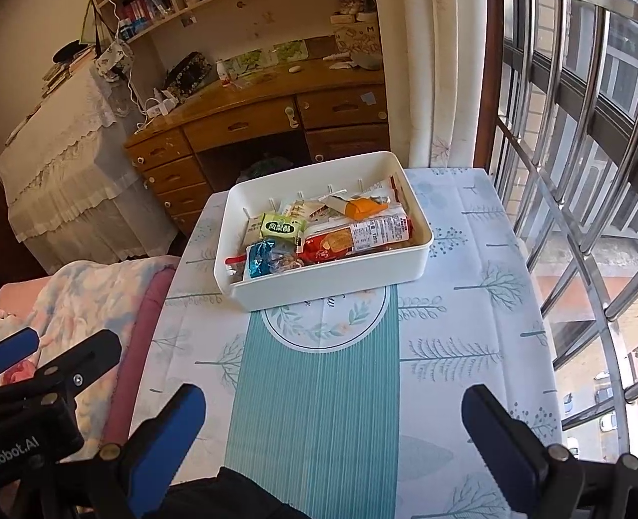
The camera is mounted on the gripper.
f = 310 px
how about the spot at pixel 108,222, is it farther than 29 inches from the camera
yes
For the spot at pixel 192,169 and the spot at pixel 331,502, how much farther from the camera is the first? (Unit: inches)
approx. 39.2 inches
Distance to the spot at pixel 138,146 exceeds distance to the spot at pixel 507,165 by how much? (Unit: inches)
approx. 21.0 inches
